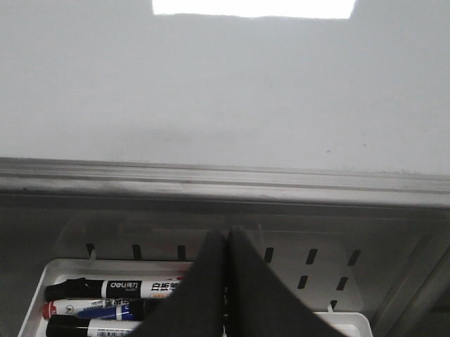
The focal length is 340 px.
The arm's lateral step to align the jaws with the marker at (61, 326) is 5.1 in left.
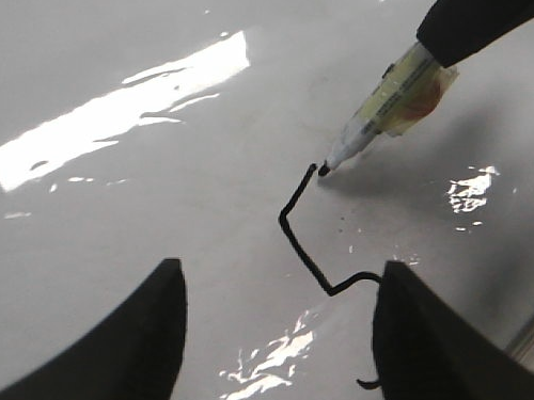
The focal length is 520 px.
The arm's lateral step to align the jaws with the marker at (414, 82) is 2.4 in right.
